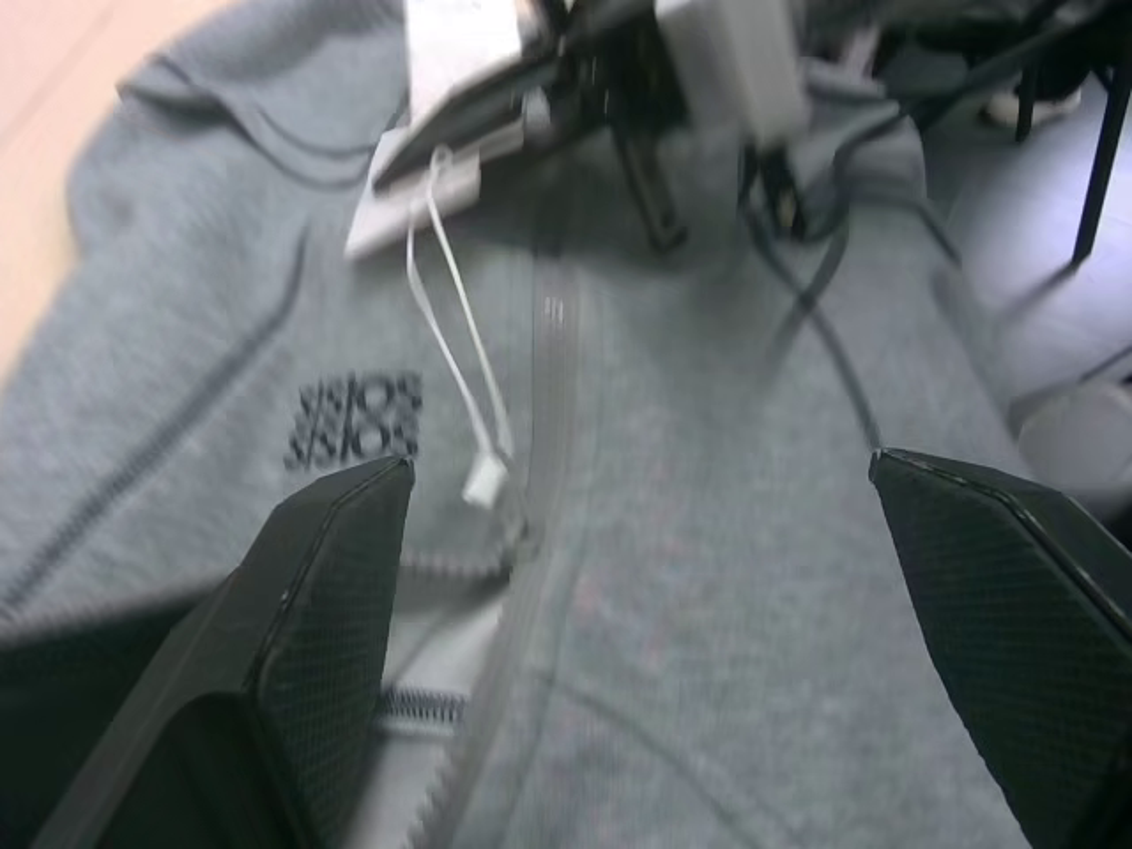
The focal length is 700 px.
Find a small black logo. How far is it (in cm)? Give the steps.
Location: (354, 420)
Endpoints: (292, 421), (418, 421)
Apparent size = 418 - 292 = 126 px
Physical size ≈ 3.4 cm
Depth = focal length × physical size / apparent size = 700 × 3.4 / 126 = 18.9 cm
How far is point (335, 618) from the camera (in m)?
0.071
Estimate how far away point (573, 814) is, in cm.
13.4
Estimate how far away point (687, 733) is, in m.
0.150
